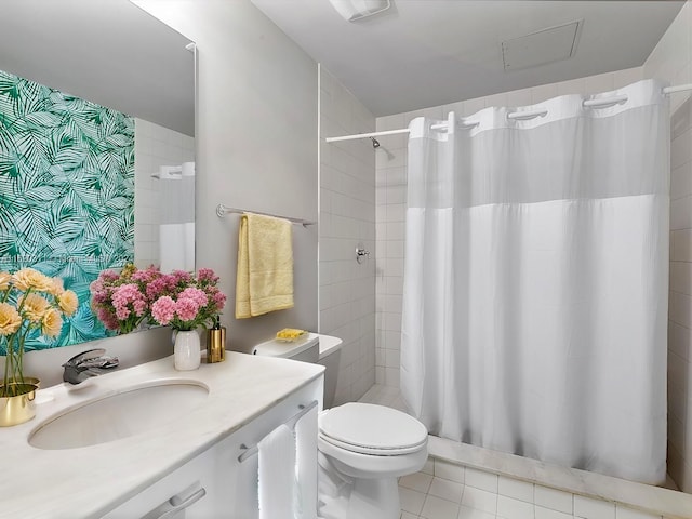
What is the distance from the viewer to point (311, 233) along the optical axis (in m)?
2.03

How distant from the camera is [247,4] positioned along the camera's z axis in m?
1.55

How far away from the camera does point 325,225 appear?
215 centimetres

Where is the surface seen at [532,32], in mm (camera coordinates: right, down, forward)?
(845, -1026, 1630)

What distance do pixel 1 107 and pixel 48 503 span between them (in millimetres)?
837

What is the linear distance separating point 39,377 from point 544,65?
258 centimetres

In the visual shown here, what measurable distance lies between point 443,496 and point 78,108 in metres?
1.93

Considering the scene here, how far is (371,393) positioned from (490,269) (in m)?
1.42

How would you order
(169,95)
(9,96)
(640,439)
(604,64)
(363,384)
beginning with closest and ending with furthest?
(9,96), (169,95), (640,439), (604,64), (363,384)

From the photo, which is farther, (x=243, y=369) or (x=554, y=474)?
(x=554, y=474)

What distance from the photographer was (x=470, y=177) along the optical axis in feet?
6.14

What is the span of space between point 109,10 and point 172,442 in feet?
4.02

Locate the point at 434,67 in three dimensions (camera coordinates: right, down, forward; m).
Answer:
(0.51, -1.10, 2.06)

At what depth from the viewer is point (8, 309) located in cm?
73

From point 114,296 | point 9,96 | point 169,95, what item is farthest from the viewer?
point 169,95

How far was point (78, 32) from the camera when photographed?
3.32ft

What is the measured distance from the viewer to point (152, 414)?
97 cm

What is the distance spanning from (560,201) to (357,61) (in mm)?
1312

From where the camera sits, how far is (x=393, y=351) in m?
2.83

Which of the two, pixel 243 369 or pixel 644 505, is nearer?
pixel 243 369

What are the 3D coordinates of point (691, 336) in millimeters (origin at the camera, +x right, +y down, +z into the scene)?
(1463, 327, 1523)

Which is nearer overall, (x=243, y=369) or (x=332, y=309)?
(x=243, y=369)

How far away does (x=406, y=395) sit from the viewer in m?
1.96
